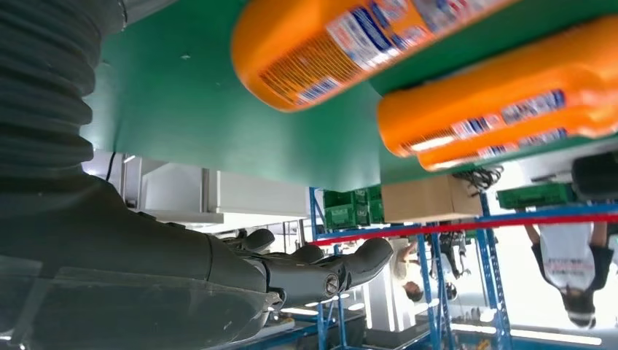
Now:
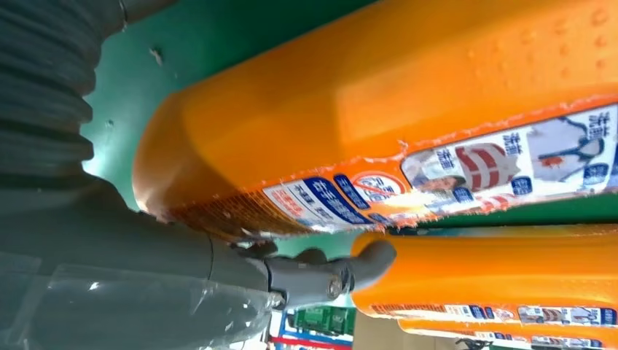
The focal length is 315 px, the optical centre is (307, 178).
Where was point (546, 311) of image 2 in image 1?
[519, 106]
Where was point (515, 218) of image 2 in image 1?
[495, 46]
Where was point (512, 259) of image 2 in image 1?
[495, 76]
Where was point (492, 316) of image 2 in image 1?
[485, 124]
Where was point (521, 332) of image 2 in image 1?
[509, 137]
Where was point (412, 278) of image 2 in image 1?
[427, 112]
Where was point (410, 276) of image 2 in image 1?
[425, 111]
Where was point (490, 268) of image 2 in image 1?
[480, 87]
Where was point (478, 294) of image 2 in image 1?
[474, 108]
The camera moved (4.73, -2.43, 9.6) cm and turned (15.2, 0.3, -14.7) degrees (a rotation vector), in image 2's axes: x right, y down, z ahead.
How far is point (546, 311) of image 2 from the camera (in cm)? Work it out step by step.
In image 1: (519, 106)
Lens distortion: small
Without the rotation = (519, 106) rotated by (-15.2, -0.3, 14.7) degrees = (517, 245)
Disparity in y = 245 - 311 = -66 px
Pixels from centre = 245 - 178 = 67 px
Depth = (focal length * move down - pixels from centre * move ahead) / disparity = (315 * (-2.43) - 67 * 9.6) / (-66) = (-765.45 - 643.2) / (-66) = -1408.65 / (-66) = 21.3 cm
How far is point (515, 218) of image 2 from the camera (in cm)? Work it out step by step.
In image 1: (495, 46)
Lens distortion: small
Without the rotation = (495, 46) rotated by (-15.2, -0.3, 14.7) degrees = (499, 183)
Disparity in y = 183 - 218 = -35 px
Pixels from centre = 183 - 178 = 5 px
Depth = (focal length * move down - pixels from centre * move ahead) / disparity = (315 * (-2.43) - 5 * 9.6) / (-35) = (-765.45 - 48) / (-35) = -813.45 / (-35) = 23.2 cm
